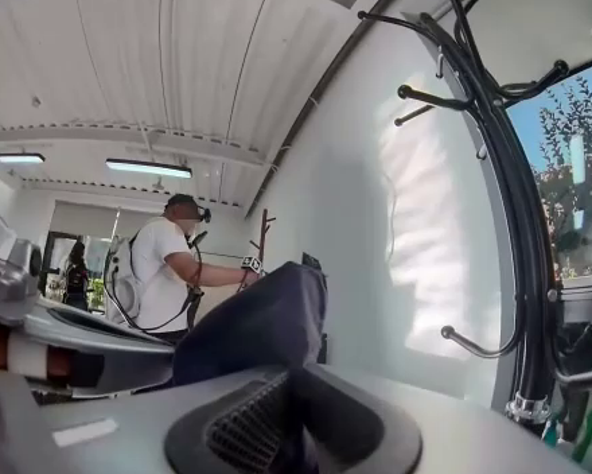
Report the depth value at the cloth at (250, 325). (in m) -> 0.110 m.
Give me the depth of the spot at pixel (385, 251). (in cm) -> It's roughly 67.0 cm from the lens.
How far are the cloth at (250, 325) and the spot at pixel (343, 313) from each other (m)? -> That's roughly 0.775 m.
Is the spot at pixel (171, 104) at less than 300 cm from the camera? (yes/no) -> yes
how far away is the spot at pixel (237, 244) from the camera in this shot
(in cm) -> About 381.7 cm.
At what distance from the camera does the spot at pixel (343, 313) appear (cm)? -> The depth is 80.0 cm.
